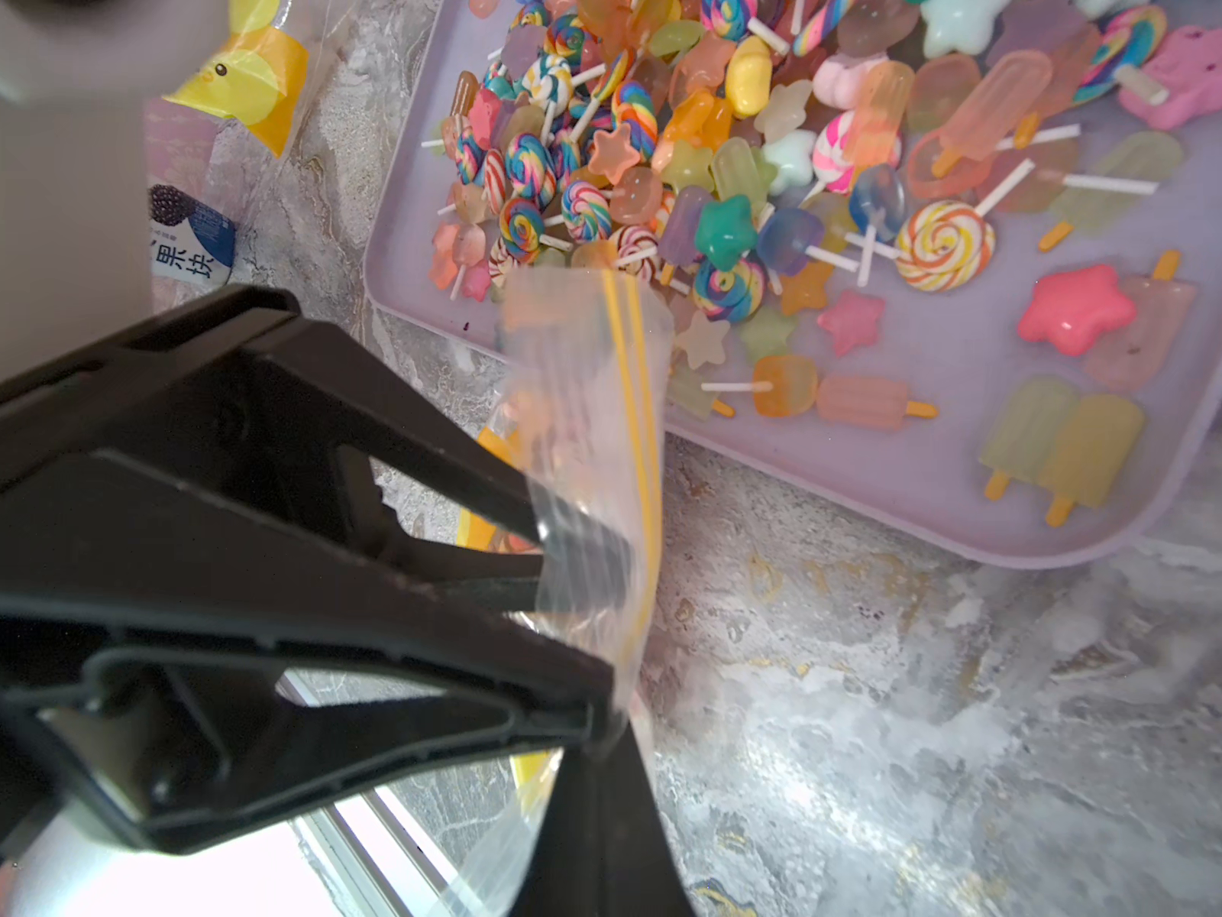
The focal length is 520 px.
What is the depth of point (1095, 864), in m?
0.14
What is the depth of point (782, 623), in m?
0.19
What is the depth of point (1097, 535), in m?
0.14
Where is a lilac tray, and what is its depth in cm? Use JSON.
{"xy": [838, 466], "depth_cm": 18.0}
